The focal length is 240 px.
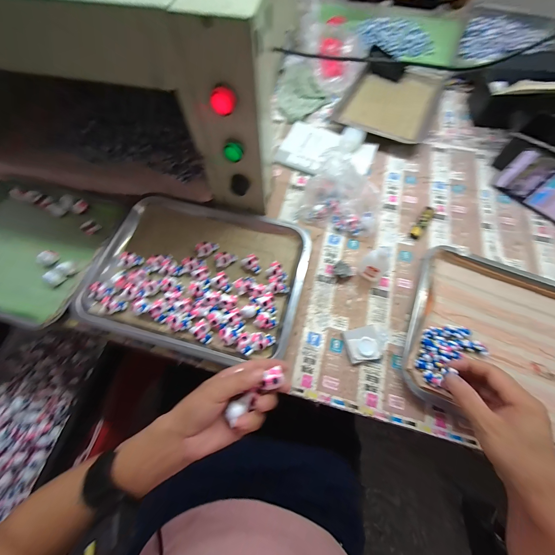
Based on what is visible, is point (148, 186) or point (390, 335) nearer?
point (390, 335)

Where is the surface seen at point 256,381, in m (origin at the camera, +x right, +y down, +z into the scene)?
(-0.023, 0.115, 0.262)

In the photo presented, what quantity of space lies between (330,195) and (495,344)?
0.36m

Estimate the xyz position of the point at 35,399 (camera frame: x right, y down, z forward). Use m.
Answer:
(-0.529, 0.267, 0.522)

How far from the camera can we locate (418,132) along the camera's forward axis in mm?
538

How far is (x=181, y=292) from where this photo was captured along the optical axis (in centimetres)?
39.3

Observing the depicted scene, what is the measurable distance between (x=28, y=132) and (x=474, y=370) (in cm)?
105.2

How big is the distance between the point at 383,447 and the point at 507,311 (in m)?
0.69

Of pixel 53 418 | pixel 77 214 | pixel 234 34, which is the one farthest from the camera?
pixel 53 418

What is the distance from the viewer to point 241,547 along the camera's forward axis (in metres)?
0.34

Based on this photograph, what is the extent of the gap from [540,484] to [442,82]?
0.80 m

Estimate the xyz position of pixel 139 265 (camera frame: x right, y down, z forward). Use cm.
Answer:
(-24.2, -2.1, 41.7)

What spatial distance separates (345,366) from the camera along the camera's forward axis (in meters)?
0.36

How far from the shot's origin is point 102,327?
37.7 cm

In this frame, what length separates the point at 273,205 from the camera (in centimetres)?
47.7

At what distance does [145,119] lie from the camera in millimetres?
517

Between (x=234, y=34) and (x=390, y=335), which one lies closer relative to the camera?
(x=234, y=34)

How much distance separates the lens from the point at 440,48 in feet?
2.16

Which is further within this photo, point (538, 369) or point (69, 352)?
point (69, 352)

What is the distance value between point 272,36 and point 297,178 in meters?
0.47

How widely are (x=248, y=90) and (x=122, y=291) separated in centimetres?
34.2

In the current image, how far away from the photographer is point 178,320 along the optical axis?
0.36m

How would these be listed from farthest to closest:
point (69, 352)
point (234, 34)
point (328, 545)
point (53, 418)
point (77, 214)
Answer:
point (69, 352)
point (53, 418)
point (77, 214)
point (328, 545)
point (234, 34)
